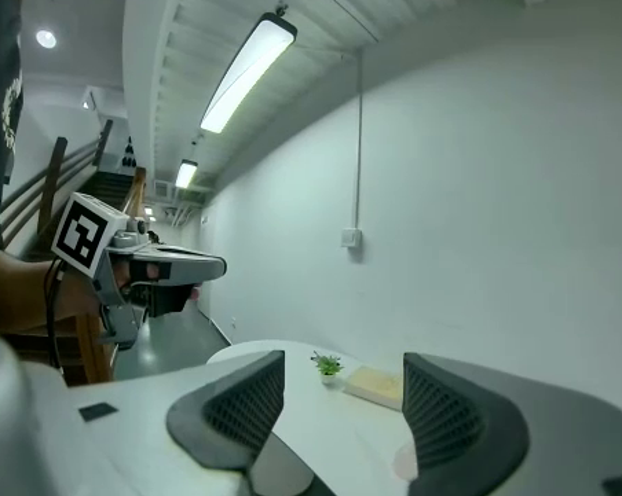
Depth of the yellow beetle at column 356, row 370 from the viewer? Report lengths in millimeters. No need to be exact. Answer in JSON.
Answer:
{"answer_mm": null}
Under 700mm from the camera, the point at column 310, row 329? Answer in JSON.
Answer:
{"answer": false}
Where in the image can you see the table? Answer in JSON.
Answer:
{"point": [328, 437]}
